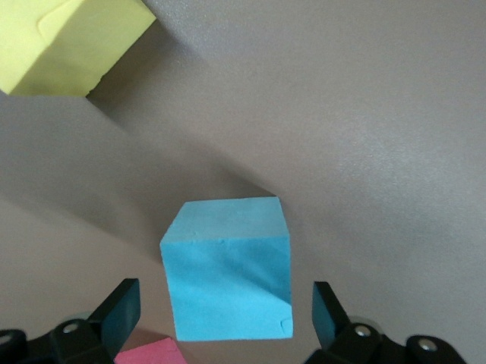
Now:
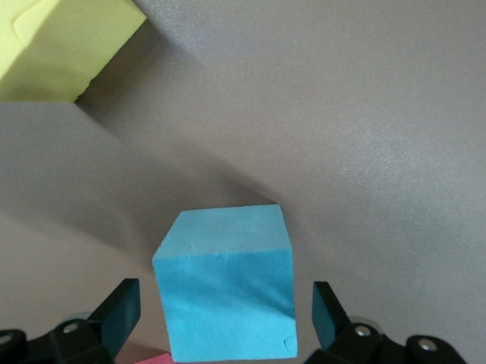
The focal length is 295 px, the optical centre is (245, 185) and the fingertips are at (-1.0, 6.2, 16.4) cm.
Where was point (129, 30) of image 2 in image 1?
[139, 30]
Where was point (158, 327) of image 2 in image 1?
[163, 310]
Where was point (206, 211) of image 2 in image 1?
[209, 202]
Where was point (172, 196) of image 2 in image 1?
[177, 187]
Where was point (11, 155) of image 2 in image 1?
[23, 146]
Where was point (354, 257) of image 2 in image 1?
[348, 248]
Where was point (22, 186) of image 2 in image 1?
[33, 176]
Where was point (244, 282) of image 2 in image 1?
[245, 267]
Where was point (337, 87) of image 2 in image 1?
[334, 87]
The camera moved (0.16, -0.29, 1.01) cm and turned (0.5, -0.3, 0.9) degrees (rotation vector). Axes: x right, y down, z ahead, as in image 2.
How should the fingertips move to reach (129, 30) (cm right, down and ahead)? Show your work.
In image 1: (139, 30)
Lens distortion: small
With the camera's turn undone = (139, 30) rotated by (-0.5, 0.3, -0.9) degrees = (139, 35)
Shift in x = 139 - 129 = 10 px
Pixels from centre = 139 - 245 = -106 px
Depth = (focal length * move right - pixels from centre * move ahead) / shift = (295 * 0.16 - (-106) * 1.01) / 10 = (47.2 - (-107.06)) / 10 = 154.26 / 10 = 15.4 cm
Right of the camera = (x - centre x) * depth / focal length = (129 - 245) * 15.4 / 295 = -6.1 cm
Down from the camera = (y - centre y) * depth / focal length = (30 - 185) * 15.4 / 295 = -8.1 cm
Offset = (right, down, depth) - fingertips = (-6.1, -8.1, 15.4) - (-1.0, 6.2, 16.4) = (-5.1, -14.3, -1.0) cm
Would closing now pinch that exact spot? no
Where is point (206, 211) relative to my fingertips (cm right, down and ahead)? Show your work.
In image 1: (209, 202)
Lens distortion: small
With the camera's turn undone = (209, 202) rotated by (-0.5, 0.3, -0.9) degrees = (211, 205)
Shift in y = 205 - 211 = -6 px, too small to triangulate
Estimated depth ≈ 17.9 cm
Right of the camera = (x - centre x) * depth / focal length = (206 - 245) * 17.9 / 295 = -2.4 cm
Down from the camera = (y - centre y) * depth / focal length = (211 - 185) * 17.9 / 295 = 1.6 cm
Offset = (right, down, depth) - fingertips = (-2.4, 1.6, 17.9) - (-1.0, 6.2, 16.4) = (-1.4, -4.6, 1.5) cm
Would closing now pinch that exact spot? no
